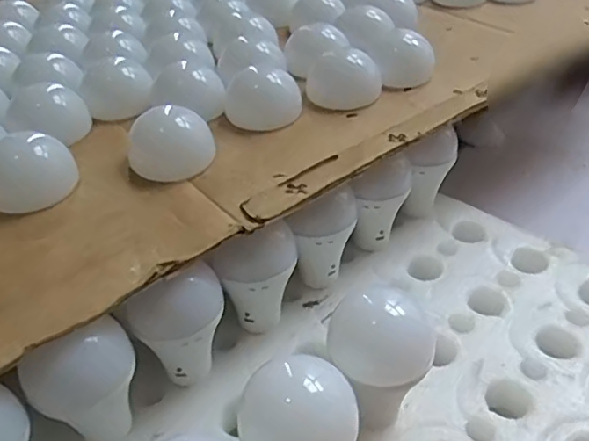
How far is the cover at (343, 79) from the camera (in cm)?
51.8
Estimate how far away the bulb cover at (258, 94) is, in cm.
49.8
